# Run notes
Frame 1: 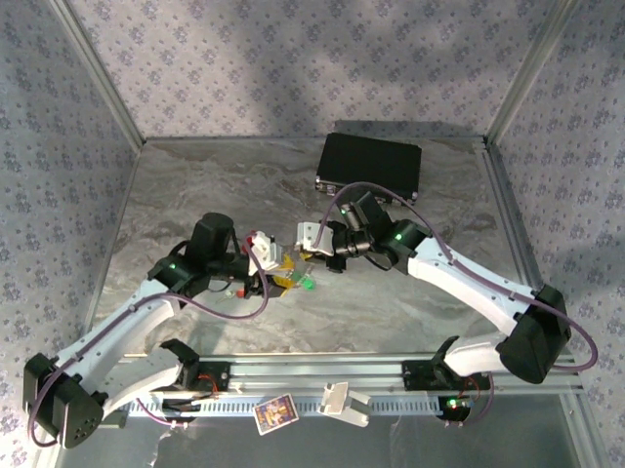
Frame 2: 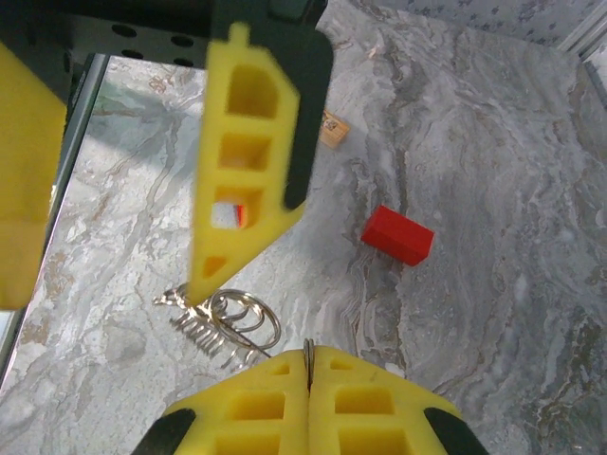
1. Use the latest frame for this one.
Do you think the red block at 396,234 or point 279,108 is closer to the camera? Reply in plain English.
That would be point 279,108.
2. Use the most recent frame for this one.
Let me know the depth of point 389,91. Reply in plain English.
Maybe 0.475 metres.
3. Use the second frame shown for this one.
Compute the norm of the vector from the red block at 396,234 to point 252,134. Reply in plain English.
Approximately 0.284 metres.
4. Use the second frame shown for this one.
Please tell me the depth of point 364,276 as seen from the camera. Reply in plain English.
Somewhere near 0.351 metres.
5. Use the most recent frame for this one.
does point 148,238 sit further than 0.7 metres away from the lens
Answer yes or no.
No
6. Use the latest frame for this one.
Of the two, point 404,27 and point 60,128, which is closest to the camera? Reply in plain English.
Going with point 60,128.
